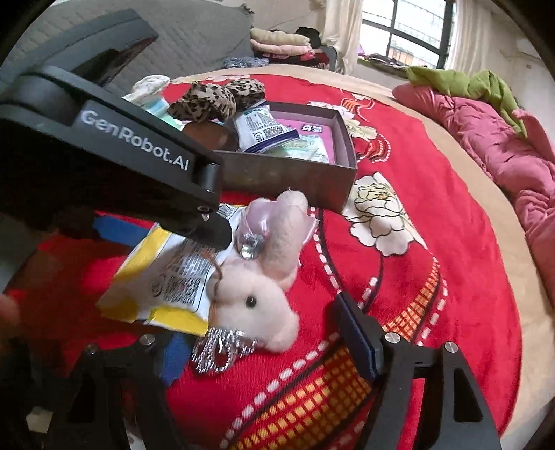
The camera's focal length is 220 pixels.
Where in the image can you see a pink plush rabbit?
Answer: (263, 281)
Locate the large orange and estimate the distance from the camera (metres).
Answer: I'd need a view that shows the large orange, and this one doesn't.
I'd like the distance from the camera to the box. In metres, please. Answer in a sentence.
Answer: The camera is 0.155 meters from the box.
